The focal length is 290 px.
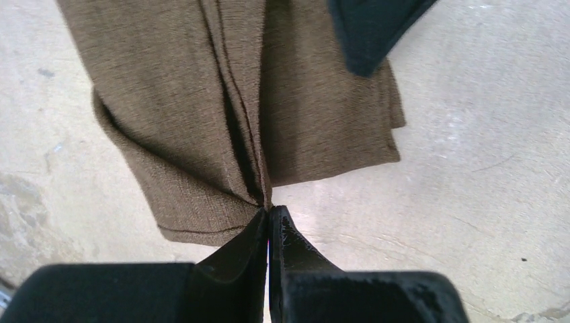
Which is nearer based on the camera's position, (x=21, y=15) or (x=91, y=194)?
(x=21, y=15)

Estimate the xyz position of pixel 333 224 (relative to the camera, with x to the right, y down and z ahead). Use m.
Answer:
(0.029, 0.040, 0.191)

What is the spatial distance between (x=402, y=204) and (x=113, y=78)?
0.18 metres

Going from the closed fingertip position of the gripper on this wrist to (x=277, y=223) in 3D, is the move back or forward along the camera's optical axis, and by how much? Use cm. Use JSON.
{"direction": "back", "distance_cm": 3.1}

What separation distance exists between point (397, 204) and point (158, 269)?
0.542ft

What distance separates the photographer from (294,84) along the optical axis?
5.96 inches

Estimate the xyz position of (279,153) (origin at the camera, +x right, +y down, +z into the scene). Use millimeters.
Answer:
(-6, -6, 168)

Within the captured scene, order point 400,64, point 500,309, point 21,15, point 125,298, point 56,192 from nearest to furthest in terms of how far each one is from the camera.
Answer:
point 125,298 → point 400,64 → point 21,15 → point 500,309 → point 56,192

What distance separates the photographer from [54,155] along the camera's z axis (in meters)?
0.21

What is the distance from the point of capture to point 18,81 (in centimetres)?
18.4

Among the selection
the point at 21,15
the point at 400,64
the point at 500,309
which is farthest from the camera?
the point at 500,309

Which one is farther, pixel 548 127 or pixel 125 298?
pixel 548 127

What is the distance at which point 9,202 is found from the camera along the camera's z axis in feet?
0.77

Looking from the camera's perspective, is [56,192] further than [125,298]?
Yes

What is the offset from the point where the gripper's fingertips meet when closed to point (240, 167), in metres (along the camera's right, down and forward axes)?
(-0.020, -0.023, 0.015)

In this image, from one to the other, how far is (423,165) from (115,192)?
0.21 meters

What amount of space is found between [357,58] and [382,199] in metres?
0.09

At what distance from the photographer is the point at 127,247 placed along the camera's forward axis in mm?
235

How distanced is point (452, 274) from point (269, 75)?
176 millimetres

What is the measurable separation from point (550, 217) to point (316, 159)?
0.456 ft

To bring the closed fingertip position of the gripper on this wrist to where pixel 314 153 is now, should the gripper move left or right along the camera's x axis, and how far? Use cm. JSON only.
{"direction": "right", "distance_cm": 2.2}

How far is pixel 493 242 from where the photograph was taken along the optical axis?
0.582ft

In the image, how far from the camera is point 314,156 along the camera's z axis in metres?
0.17

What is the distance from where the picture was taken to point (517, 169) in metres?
0.16

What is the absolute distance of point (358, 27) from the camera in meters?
0.12

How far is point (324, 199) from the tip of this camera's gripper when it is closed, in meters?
0.05

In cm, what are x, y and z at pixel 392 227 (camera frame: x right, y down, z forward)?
(6.6, 4.1, 18.5)
